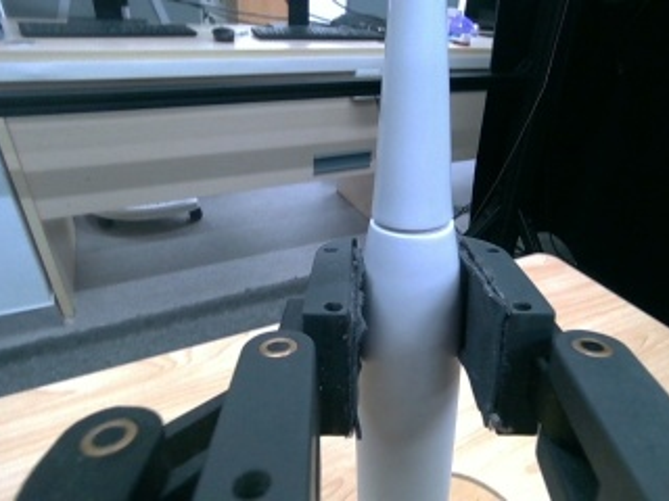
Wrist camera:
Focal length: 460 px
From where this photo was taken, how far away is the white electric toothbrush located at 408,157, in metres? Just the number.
0.09
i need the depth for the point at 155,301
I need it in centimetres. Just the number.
140
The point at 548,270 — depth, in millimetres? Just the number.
580
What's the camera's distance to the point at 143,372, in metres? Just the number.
0.42
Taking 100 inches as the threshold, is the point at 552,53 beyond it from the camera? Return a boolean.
False
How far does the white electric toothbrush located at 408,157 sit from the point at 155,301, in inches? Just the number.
56
